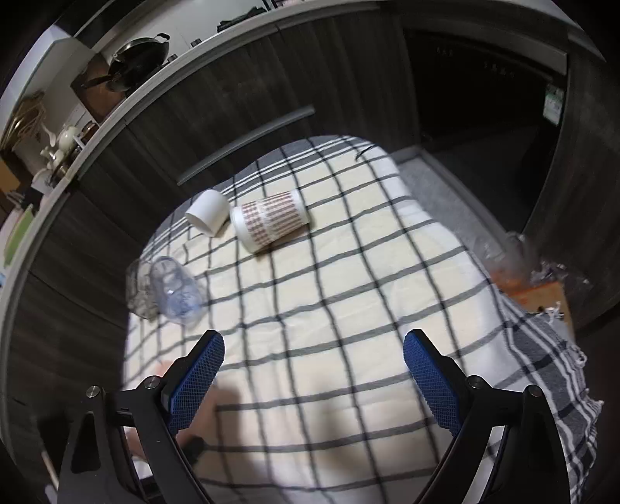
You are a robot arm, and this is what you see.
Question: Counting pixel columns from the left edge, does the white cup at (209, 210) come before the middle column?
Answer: yes

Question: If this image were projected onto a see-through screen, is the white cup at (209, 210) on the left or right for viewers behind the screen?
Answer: right

